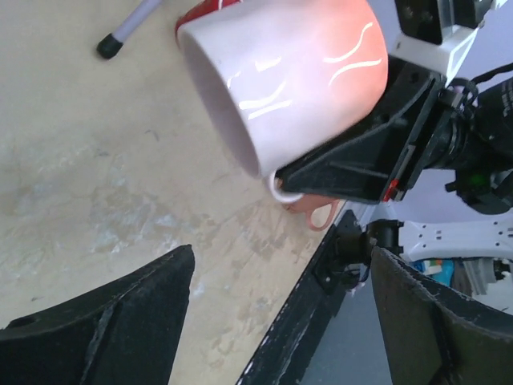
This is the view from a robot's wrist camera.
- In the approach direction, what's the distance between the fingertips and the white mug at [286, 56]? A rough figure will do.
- It's 7cm.
